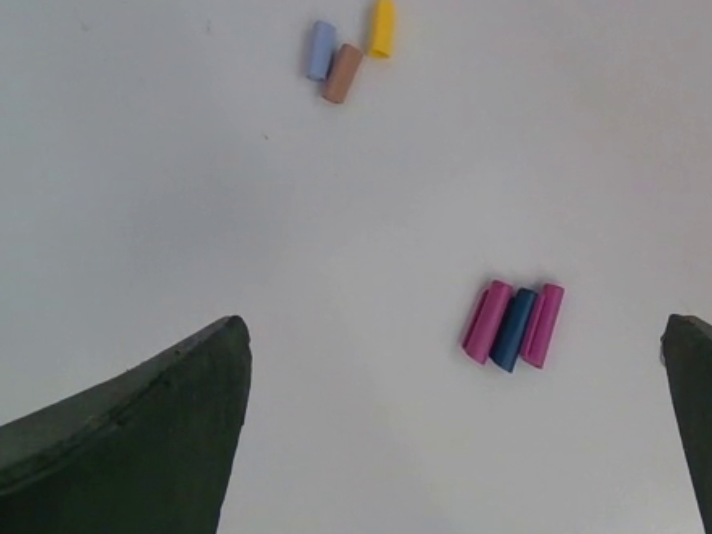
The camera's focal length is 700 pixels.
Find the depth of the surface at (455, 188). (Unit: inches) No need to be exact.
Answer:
14 in, roughly.
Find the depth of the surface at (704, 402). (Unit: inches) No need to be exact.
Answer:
The depth is 5 in.
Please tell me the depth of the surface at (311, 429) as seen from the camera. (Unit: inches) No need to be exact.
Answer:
About 14 in.
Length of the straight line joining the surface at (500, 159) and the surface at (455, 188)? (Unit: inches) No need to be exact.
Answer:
roughly 1 in
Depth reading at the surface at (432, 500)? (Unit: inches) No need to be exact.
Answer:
Its depth is about 14 in.
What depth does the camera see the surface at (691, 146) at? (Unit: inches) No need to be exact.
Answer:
I'd say 13 in.
